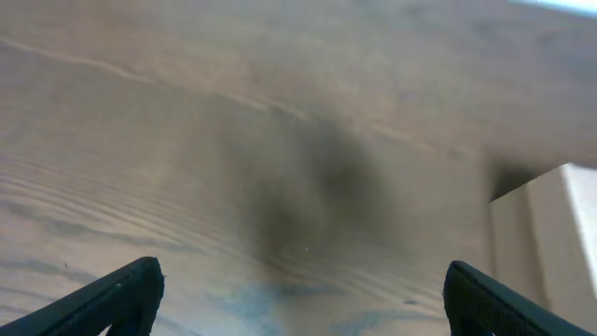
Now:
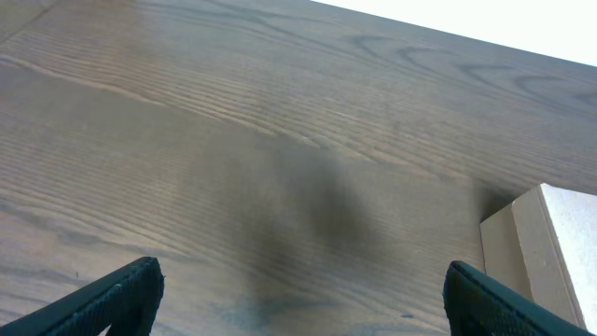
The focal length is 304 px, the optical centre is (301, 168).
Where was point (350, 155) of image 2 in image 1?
[351, 130]
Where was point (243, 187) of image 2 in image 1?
[236, 168]
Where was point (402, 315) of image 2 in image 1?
[405, 302]
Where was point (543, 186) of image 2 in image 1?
[567, 166]
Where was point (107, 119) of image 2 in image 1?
[88, 97]
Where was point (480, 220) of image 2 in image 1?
[491, 199]
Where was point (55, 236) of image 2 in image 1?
[40, 226]
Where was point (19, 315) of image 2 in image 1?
[11, 309]
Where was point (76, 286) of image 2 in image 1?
[66, 277]
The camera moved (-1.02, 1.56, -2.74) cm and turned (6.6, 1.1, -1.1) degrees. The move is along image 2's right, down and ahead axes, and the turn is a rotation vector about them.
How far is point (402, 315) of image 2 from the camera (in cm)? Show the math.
In image 1: (405, 302)
Lens distortion: small
Without the rotation = (405, 302) rotated by (-6.6, -1.1, 1.1) degrees = (402, 347)
Parallax in y = 347 - 315 = 32 px
Pixels from centre = 347 - 168 = 179 px
Depth = (focal length * move down - pixels from centre * move ahead) / parallax = (304 * 1.56 - 179 * (-2.74)) / 32 = (474.24 - (-490.46)) / 32 = 964.7 / 32 = 30.1 cm
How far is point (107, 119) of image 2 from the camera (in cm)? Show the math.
In image 1: (88, 97)
Lens distortion: small
Without the rotation = (88, 97) rotated by (-6.6, -1.1, 1.1) degrees = (85, 128)
Parallax in x = 85 - 107 = -22 px
Pixels from centre = 85 - 301 = -216 px
Depth = (focal length * move right - pixels from centre * move ahead) / parallax = (304 * (-1.02) - (-216) * (-2.74)) / (-22) = (-310.08 - 591.84) / (-22) = -901.92 / (-22) = 41.0 cm
